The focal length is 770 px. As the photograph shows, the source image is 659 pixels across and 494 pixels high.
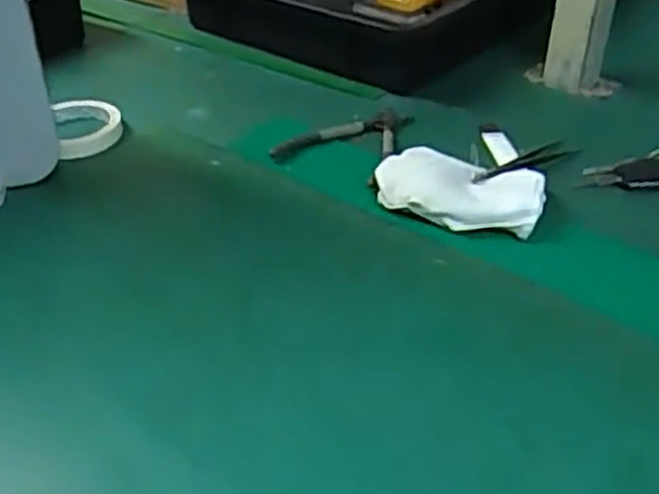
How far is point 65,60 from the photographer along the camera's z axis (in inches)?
33.64

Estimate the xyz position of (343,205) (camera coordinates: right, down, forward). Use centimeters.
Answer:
(1.0, -3.4, 63.7)

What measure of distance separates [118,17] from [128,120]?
0.790 ft

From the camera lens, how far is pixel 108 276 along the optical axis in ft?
1.918

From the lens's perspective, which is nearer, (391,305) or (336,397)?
(336,397)

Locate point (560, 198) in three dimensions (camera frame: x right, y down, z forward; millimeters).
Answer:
(182, -39, 653)

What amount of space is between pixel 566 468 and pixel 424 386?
0.093 metres

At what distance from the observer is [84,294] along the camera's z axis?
56.0 centimetres

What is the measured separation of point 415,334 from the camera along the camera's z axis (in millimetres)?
522

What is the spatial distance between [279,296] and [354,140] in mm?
232

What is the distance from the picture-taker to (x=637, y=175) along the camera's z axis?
2.219ft

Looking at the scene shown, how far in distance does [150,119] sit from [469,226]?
0.343 metres

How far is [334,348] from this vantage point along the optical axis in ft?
1.680

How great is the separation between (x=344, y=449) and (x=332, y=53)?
494 mm

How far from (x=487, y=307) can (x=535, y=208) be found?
10.7 cm

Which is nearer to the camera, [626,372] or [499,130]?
[626,372]

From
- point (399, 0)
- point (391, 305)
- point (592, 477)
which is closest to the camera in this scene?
point (592, 477)

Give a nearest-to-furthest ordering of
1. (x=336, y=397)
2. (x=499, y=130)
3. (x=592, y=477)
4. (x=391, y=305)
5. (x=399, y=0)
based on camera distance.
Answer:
(x=592, y=477) < (x=336, y=397) < (x=391, y=305) < (x=499, y=130) < (x=399, y=0)

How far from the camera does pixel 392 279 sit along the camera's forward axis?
568 mm

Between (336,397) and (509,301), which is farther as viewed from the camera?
(509,301)

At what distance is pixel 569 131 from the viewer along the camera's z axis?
0.749m

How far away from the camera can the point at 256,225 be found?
0.632 m

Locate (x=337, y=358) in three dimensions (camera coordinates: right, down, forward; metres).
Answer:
(0.004, 0.073, 0.507)
